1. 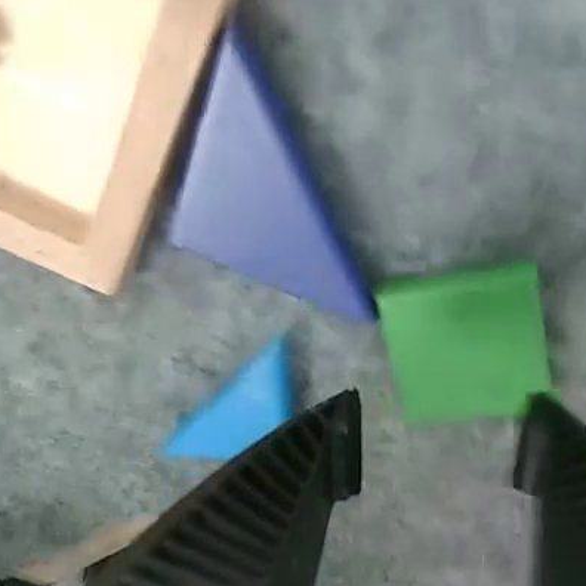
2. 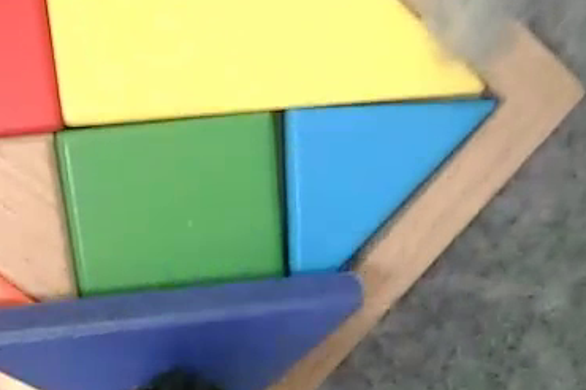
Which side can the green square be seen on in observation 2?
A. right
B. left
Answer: B
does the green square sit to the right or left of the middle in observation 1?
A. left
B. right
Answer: B
